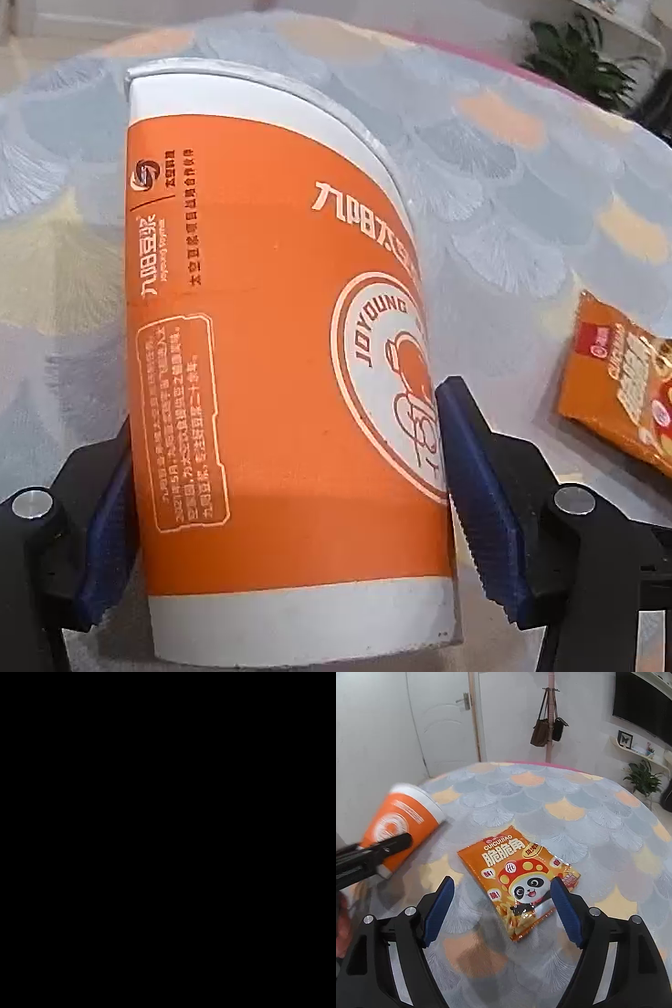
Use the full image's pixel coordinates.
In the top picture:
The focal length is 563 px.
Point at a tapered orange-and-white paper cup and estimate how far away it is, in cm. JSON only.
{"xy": [271, 380], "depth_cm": 8.7}
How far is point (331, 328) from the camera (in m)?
0.095
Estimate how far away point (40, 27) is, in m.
1.482
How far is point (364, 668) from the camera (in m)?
0.107
